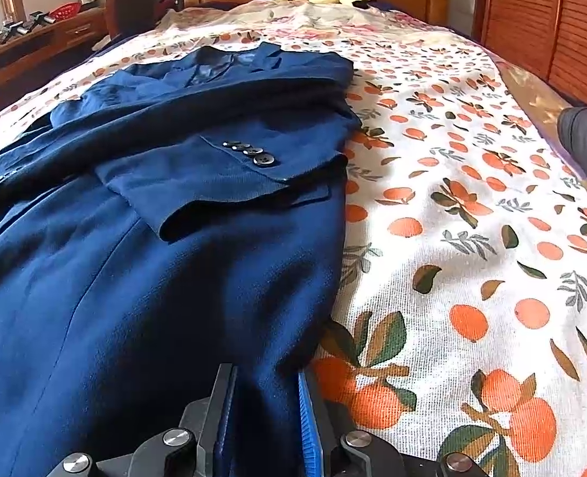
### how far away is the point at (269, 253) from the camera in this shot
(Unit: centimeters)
About 15.2 centimeters.

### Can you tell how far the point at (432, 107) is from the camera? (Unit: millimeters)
Close to 339 millimeters.

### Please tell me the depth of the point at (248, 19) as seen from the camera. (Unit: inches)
It's about 45.8 inches away.

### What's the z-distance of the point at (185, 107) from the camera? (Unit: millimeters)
That's 249 millimeters.

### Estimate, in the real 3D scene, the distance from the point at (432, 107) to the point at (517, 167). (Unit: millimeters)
About 136 millimeters, straight-line.

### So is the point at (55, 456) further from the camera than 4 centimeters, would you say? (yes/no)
Yes.

